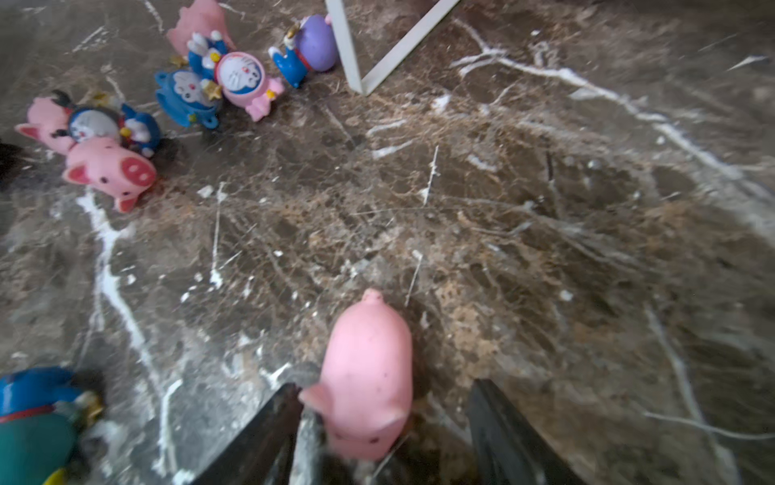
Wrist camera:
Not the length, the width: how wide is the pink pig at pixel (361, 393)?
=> I'd estimate 1.2 inches.
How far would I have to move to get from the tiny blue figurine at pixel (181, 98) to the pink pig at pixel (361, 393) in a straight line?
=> Roughly 7.4 inches.
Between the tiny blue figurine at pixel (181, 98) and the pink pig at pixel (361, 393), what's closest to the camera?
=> Pretty sure it's the pink pig.
